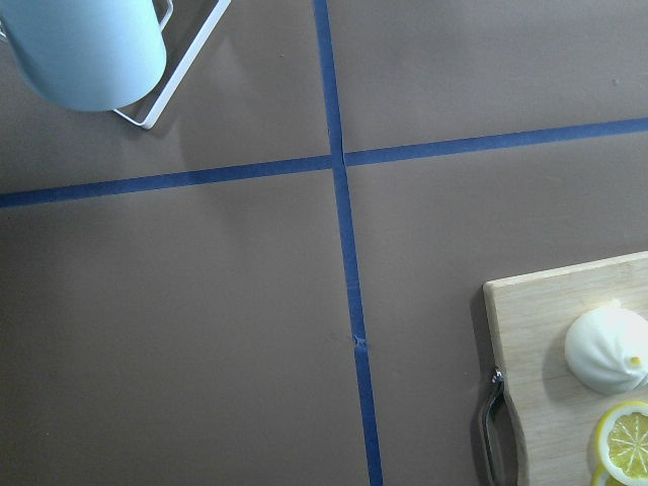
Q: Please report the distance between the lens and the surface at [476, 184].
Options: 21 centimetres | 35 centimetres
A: 35 centimetres
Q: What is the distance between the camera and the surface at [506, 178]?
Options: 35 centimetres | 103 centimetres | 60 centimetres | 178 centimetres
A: 35 centimetres
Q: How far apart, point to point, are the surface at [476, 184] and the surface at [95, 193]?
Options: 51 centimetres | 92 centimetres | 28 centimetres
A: 28 centimetres
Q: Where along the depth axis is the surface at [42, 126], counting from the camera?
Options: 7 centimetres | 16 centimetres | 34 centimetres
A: 34 centimetres
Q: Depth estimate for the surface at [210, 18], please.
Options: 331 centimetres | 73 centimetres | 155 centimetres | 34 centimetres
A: 34 centimetres
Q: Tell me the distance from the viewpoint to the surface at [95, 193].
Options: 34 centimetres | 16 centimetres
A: 34 centimetres
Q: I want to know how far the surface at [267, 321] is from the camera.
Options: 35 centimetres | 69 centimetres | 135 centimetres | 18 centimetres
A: 35 centimetres
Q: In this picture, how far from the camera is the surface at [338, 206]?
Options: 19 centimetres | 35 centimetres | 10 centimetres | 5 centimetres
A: 35 centimetres
